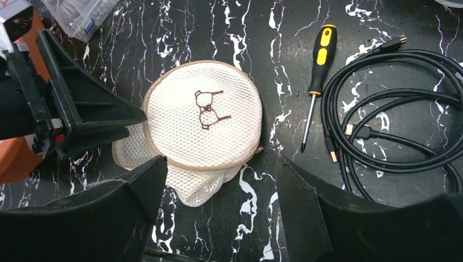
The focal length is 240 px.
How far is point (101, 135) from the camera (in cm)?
28.3
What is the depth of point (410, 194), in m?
0.253
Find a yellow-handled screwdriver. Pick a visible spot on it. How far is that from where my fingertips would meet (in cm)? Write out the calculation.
Where the fingertips would meet: pixel (219, 161), depth ≈ 14.9 cm
Yellow-handled screwdriver: pixel (327, 37), depth ≈ 27.7 cm
Ahead = object depth − fingertip depth = 27.7 − 14.9 = 12.8 cm
Right of the fingertips ≈ 12.0 cm
Down from the fingertips ≈ -13.0 cm
Straight-line distance = √(ahead² + right² + down²) = √(12.8² + 12.0² + (-13.0)²) = 21.8 cm
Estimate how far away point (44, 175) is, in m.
0.471
